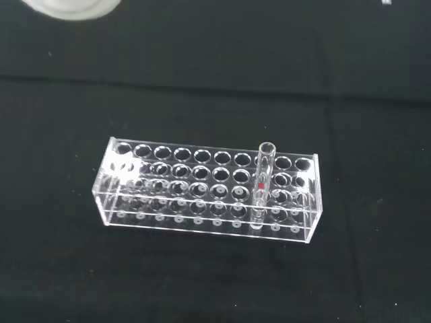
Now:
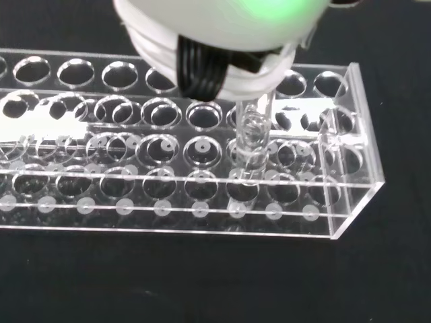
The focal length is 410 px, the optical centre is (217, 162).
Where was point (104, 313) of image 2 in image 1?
[187, 268]
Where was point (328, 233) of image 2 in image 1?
[304, 239]
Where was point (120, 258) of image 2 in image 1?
[195, 244]
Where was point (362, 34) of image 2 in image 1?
[341, 128]
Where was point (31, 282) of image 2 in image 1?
[153, 251]
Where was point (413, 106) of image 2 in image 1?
[366, 173]
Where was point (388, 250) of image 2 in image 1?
[337, 251]
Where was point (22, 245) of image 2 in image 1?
[148, 234]
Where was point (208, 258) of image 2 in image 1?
[239, 247]
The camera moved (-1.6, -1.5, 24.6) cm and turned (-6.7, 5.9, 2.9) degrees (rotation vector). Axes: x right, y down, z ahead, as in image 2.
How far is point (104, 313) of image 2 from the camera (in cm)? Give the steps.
Match in image 1: (187, 268)
Lens distortion: small
With the camera's turn undone = (187, 268) rotated by (6.7, -5.9, -2.9) degrees = (149, 221)
Shift in y = 221 - 313 = -92 px
Pixels from centre = 221 - 162 = 59 px
Depth = (focal length * move down - pixels from centre * move ahead) / shift = (410 * (-1.5) - 59 * 24.6) / (-92) = (-615 - 1451.4) / (-92) = -2066.4 / (-92) = 22.5 cm
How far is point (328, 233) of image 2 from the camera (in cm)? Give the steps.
Match in image 1: (304, 239)
Lens distortion: small
With the camera's turn undone = (304, 239) rotated by (6.7, -5.9, -2.9) degrees = (262, 186)
Shift in x = 262 - 328 = -66 px
Pixels from centre = 262 - 217 = 45 px
Depth = (focal length * move right - pixels from centre * move ahead) / shift = (410 * (-1.6) - 45 * 24.6) / (-66) = (-656 - 1107) / (-66) = -1763 / (-66) = 26.7 cm
